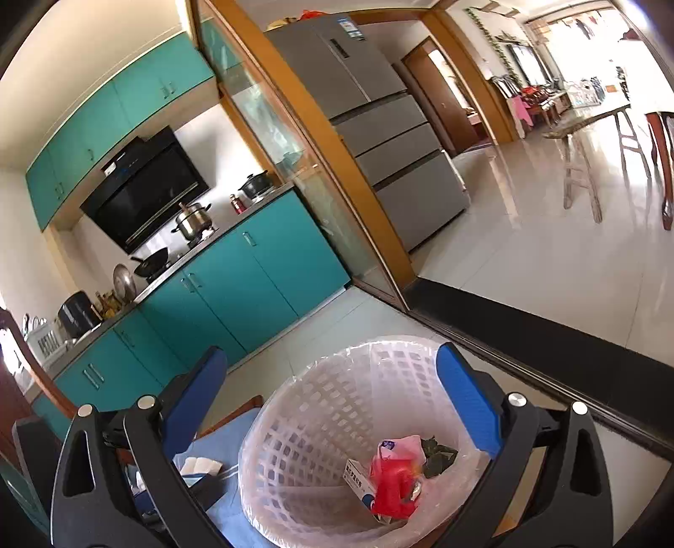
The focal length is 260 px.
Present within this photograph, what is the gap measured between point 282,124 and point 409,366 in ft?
3.87

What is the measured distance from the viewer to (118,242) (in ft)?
4.86

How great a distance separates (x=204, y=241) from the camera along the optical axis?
1.36 metres

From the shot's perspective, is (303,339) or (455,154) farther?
(455,154)

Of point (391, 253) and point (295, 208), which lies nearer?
point (391, 253)

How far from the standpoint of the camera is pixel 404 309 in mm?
1140

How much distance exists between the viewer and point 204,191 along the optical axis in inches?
67.95

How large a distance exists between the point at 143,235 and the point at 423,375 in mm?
2067

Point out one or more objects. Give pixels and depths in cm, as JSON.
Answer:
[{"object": "red wrapper", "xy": [390, 485], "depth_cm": 23.9}, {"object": "fridge", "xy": [379, 139], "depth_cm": 143.1}]

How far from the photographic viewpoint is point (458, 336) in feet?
2.72

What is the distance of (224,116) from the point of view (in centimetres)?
170.5

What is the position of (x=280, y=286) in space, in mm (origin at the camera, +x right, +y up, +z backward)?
(-326, -77, -1569)

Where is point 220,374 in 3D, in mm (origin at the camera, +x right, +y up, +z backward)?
(-49, -44, -99)

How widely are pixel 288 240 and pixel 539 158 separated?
240.9cm

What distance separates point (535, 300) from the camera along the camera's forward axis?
0.73m

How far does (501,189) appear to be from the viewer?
1665mm

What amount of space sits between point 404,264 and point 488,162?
2.22 metres

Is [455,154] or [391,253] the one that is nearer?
[391,253]
